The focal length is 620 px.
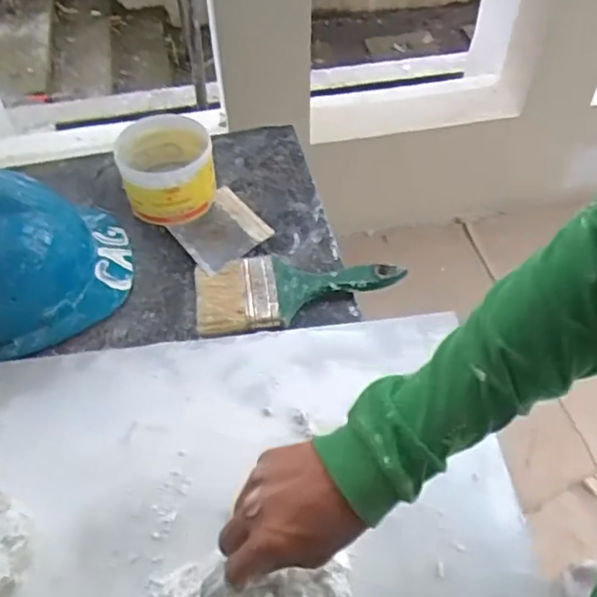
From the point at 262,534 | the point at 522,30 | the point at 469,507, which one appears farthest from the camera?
the point at 522,30

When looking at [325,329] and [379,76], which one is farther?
[379,76]

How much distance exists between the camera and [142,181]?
0.724 meters

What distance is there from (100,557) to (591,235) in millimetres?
467

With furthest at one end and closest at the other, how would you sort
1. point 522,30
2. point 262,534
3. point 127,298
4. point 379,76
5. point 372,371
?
point 379,76
point 522,30
point 127,298
point 372,371
point 262,534

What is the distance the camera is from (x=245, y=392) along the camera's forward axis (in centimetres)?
63.2

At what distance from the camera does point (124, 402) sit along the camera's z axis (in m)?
0.623

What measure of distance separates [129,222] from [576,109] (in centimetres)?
133.6

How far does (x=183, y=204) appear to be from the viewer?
0.755 metres

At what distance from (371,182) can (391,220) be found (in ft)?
0.588

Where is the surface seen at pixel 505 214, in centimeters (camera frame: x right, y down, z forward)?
(61.6, -25.1, 185.7)

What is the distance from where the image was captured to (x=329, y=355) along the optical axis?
65.6 centimetres

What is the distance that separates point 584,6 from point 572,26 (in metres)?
0.048

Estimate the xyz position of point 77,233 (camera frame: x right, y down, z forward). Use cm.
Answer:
(-24.3, -7.2, 68.5)

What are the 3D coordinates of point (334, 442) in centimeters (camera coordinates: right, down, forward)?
(2.5, 10.0, 43.3)

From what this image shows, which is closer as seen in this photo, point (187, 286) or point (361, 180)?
point (187, 286)

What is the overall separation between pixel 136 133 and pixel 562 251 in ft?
1.888

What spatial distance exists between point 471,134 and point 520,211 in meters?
0.362

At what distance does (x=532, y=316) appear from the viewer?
1.306 ft

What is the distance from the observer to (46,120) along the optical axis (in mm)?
2144

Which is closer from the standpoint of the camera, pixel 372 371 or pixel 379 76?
pixel 372 371

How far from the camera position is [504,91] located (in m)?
1.647

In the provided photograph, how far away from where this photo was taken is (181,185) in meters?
0.733
